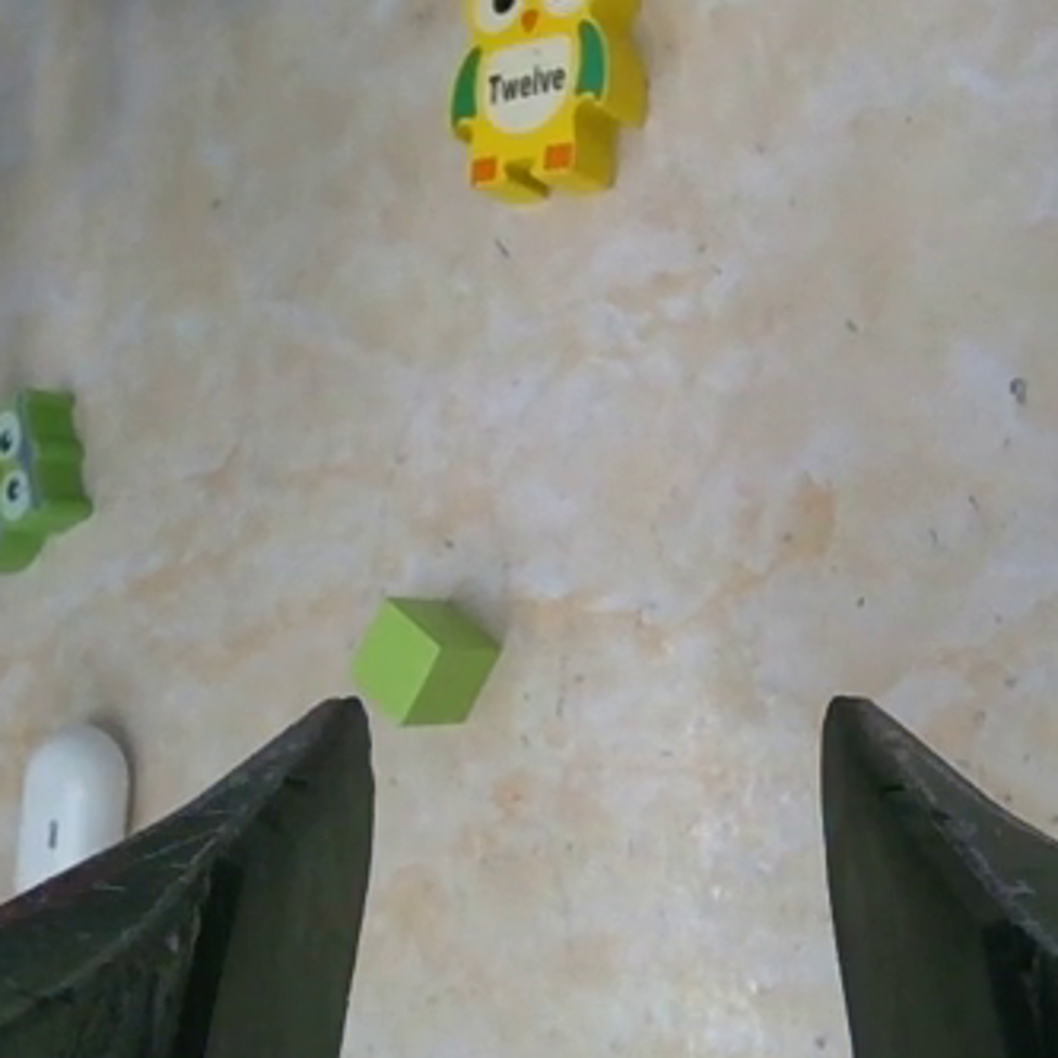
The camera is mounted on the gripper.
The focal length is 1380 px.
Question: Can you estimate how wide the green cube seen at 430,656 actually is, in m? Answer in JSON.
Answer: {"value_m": 0.033}

